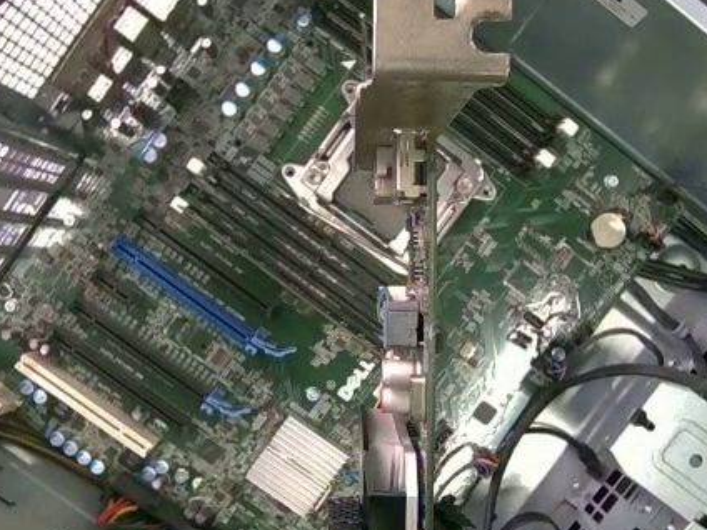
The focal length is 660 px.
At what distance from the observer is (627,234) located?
1.203 feet

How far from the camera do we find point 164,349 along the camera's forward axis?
1.199 ft

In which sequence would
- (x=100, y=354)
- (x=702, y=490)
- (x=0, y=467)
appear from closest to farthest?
(x=702, y=490)
(x=0, y=467)
(x=100, y=354)

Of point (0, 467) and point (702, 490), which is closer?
point (702, 490)

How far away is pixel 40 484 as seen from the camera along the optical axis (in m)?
0.338

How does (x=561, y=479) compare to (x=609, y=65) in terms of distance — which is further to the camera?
(x=561, y=479)

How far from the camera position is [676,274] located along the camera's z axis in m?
0.380

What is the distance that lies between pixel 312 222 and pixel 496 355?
0.417ft

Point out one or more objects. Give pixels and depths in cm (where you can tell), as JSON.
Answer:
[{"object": "green motherboard", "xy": [215, 214], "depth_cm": 36.4}, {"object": "gpu", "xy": [406, 329]}]

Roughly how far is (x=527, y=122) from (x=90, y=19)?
9.03 inches

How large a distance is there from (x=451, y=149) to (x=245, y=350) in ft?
0.521

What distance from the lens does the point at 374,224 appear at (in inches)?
14.32

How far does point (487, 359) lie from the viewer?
36.8 centimetres

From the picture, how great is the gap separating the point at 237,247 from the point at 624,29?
215mm

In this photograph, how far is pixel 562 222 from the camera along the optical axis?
1.205 ft

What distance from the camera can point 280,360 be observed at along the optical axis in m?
0.366

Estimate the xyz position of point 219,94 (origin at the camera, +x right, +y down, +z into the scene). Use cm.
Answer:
(-7.3, -9.2, 36.6)

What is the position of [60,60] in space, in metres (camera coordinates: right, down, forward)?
(-0.142, -0.099, 0.329)
